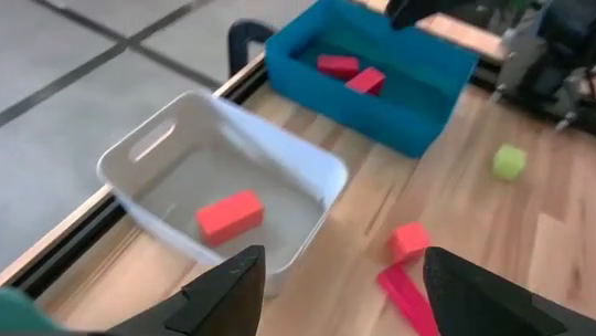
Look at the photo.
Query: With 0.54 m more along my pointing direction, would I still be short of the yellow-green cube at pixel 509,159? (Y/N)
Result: N
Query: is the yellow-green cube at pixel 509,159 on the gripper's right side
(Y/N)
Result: Y
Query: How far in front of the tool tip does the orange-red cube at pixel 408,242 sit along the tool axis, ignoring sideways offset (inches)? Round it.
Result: approximately 9 in
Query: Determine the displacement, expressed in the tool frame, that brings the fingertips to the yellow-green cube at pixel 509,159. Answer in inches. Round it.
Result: right by 9 in, then down by 2 in, then forward by 14 in
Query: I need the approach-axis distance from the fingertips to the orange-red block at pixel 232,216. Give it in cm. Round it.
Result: approximately 23 cm
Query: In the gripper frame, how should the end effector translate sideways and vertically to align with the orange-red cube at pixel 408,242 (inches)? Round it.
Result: right by 3 in, then down by 4 in
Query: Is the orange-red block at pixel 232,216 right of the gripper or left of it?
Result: left
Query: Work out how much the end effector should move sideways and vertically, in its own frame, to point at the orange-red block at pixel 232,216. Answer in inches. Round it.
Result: left by 4 in, then down by 3 in
